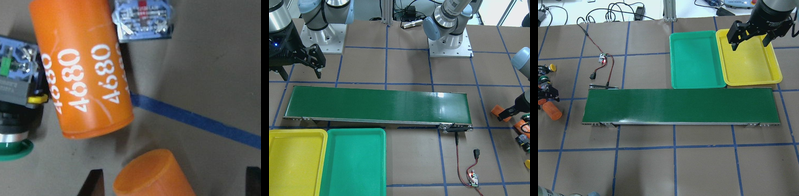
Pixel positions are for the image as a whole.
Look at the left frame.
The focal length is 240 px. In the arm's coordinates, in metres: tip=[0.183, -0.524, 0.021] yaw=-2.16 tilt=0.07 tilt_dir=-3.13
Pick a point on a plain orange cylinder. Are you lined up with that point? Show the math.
Plain orange cylinder: pixel (158, 181)
Going straight down, the gripper lands at: (172, 174)
Error right in the picture: about -0.011 m
Error up in the picture: about 0.005 m (measured parallel to the ground, though from here the point appears below the landing spot)
Picture right, in the arm's axes = (cos(yaw), sin(yaw)) = (cos(-2.16), sin(-2.16)) = (-0.556, -0.831)
Picture up, in the arm's axes = (-sin(yaw), cos(yaw)) = (0.831, -0.556)
Move = error right * picture right + error up * picture up = -0.011 * (-0.556, -0.831) + 0.005 * (0.831, -0.556) = (0.010, 0.006) m
Goal = tip + move = (0.183, -0.524) + (0.010, 0.006) = (0.193, -0.518) m
Length of the move = sqrt(0.010^2 + 0.006^2) = 0.012 m
Lined up (within 0.02 m)? 0.012 < 0.02, so yes
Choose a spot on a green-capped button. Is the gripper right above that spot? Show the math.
Green-capped button: pixel (6, 134)
Going straight down, the gripper lands at: (172, 174)
Error right in the picture: about -0.099 m
Error up in the picture: about 0.035 m
Picture right, in the arm's axes = (cos(yaw), sin(yaw)) = (cos(-2.16), sin(-2.16)) = (-0.556, -0.831)
Picture up, in the arm's axes = (-sin(yaw), cos(yaw)) = (0.831, -0.556)
Move = error right * picture right + error up * picture up = -0.099 * (-0.556, -0.831) + 0.035 * (0.831, -0.556) = (0.084, 0.063) m
Goal = tip + move = (0.183, -0.524) + (0.084, 0.063) = (0.267, -0.461) m
Length of the move = sqrt(0.084^2 + 0.063^2) = 0.105 m
Lined up (within 0.02 m)? 0.105 >= 0.02, so no
